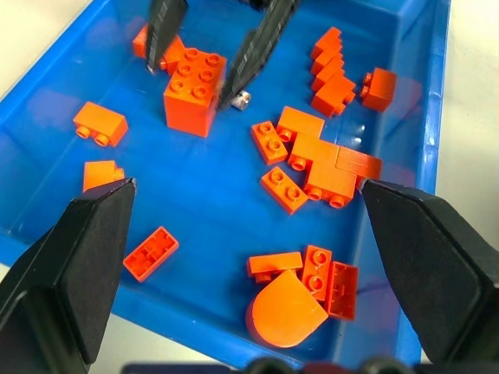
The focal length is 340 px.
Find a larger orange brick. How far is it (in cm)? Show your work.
Position in the image: (191, 92)
Endpoints: (182, 131), (203, 52)
Apparent span = sqrt((203 - 182)^2 + (131 - 52)^2) = 82 px
True span: about 5.3 cm
Depth = focal length * true span / apparent span = 340 * 5.3 / 82 = 22.0 cm
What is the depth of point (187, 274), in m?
0.190
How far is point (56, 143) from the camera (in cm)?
20.9
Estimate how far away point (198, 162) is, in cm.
22.5
